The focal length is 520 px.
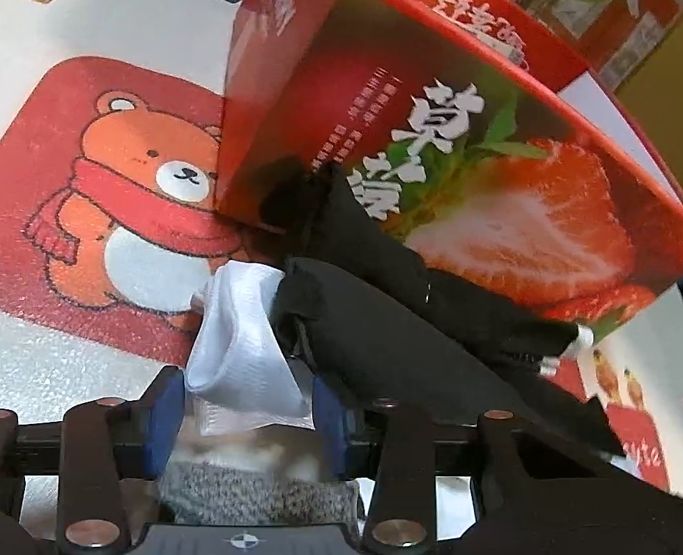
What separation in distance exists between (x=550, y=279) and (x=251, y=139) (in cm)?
19.2

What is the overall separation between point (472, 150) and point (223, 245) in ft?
0.389

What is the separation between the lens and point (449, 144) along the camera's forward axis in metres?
0.211

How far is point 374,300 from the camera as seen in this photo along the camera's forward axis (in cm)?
17.8

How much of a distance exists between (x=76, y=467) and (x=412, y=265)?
0.599ft

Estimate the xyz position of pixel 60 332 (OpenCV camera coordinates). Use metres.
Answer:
(-0.099, 0.021, 0.165)

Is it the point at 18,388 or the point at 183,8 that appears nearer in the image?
the point at 18,388

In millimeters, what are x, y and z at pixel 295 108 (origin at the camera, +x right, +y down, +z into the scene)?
(-17, -65, 192)

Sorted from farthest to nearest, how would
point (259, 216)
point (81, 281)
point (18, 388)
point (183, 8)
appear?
point (183, 8) > point (259, 216) > point (81, 281) > point (18, 388)

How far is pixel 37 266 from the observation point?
0.173 metres

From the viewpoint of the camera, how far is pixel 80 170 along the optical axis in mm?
209

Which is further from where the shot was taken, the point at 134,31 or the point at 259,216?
the point at 134,31

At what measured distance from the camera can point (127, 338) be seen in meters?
0.180

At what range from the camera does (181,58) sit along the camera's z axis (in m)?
0.299

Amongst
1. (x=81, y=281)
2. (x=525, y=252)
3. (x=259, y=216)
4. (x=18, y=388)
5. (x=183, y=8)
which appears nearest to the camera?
(x=18, y=388)

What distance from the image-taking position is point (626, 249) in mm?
277

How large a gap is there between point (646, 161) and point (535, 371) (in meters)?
0.210

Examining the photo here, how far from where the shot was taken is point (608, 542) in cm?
5.7

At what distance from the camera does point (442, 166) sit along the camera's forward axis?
0.219 m

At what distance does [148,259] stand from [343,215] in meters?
0.082

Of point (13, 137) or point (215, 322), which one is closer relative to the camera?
point (215, 322)

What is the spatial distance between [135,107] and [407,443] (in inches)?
9.21

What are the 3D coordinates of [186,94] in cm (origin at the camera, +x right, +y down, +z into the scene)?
(-8.8, -10.7, 28.0)
